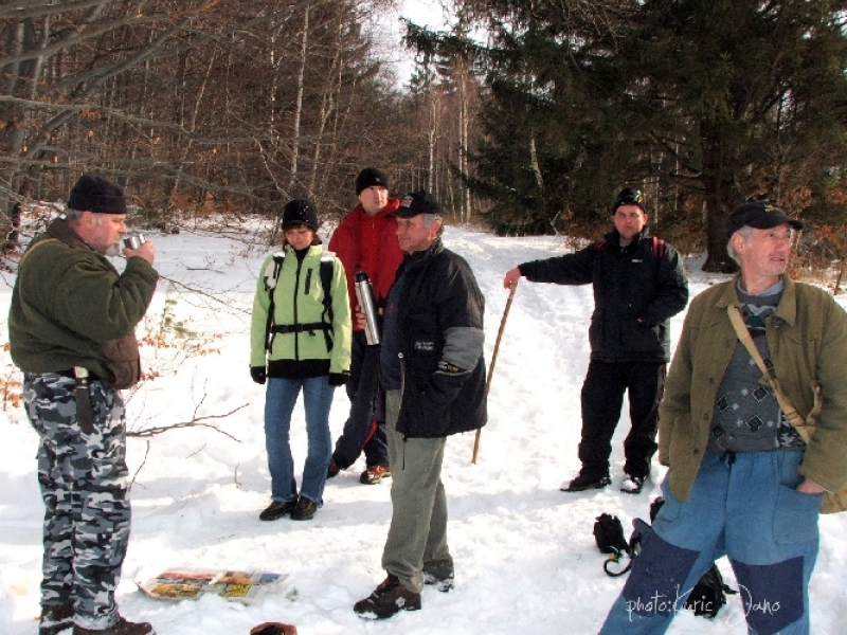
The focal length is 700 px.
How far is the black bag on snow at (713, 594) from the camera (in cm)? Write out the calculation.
Endpoints: (719, 570), (685, 609)
True span ≈ 23.7 cm
Apparent span = √((719 − 685)² + (609 − 570)²) = 52 px
Distance = focal length × true span ÷ apparent span = 700 × 23.7 ÷ 52 = 319.0 cm
